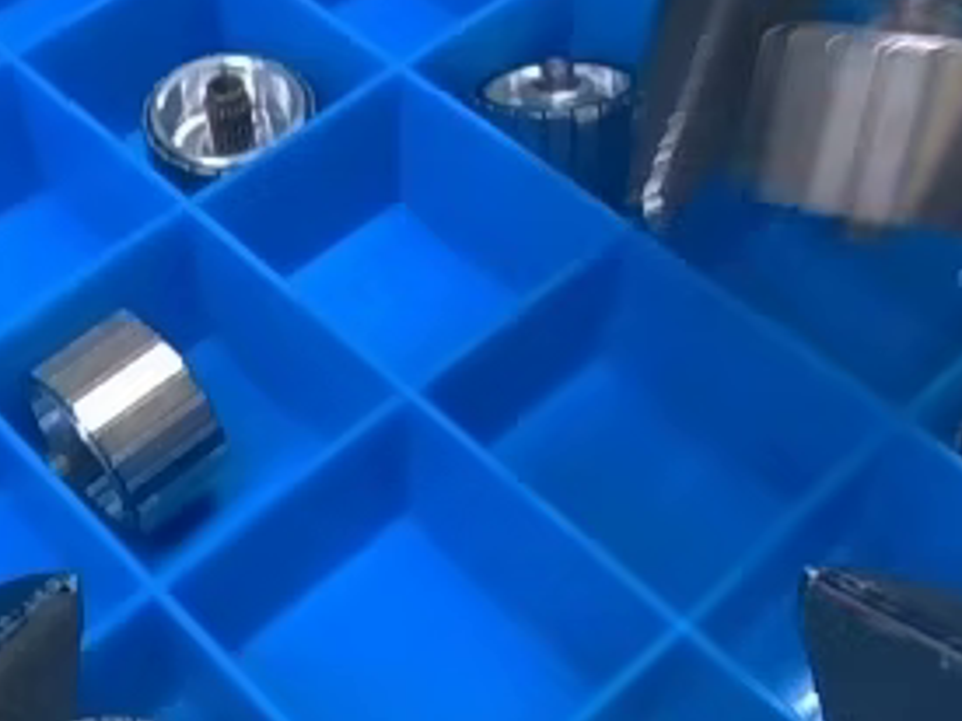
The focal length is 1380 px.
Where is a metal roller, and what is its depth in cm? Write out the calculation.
Pixel: (127, 421)
Endpoints: (72, 345), (183, 511)
Span in pixels = √((183 − 72)² + (511 − 345)²) = 200 px
True span ≈ 3.3 cm
Distance = focal length × true span ÷ span in pixels = 1380 × 3.3 ÷ 200 = 22.8 cm
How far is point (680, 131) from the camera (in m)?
0.17
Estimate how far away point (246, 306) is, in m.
0.24
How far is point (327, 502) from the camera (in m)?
0.22
